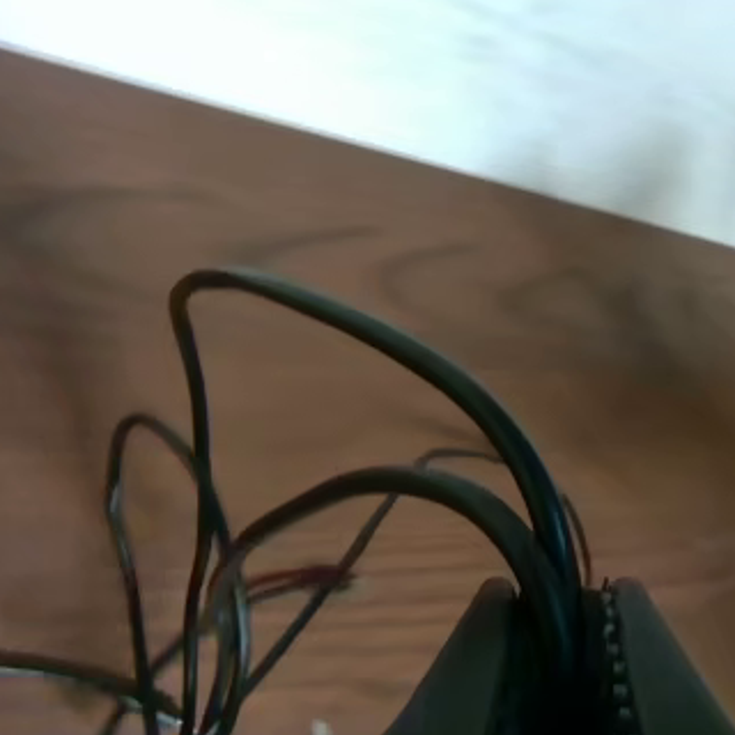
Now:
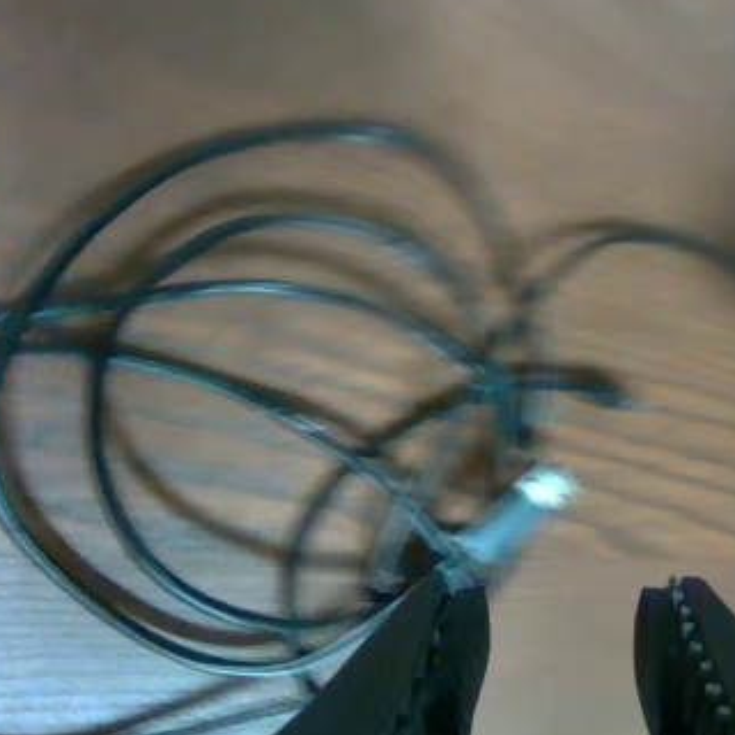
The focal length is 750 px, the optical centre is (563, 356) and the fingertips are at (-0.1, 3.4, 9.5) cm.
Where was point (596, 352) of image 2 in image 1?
[314, 549]
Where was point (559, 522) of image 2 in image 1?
[315, 692]
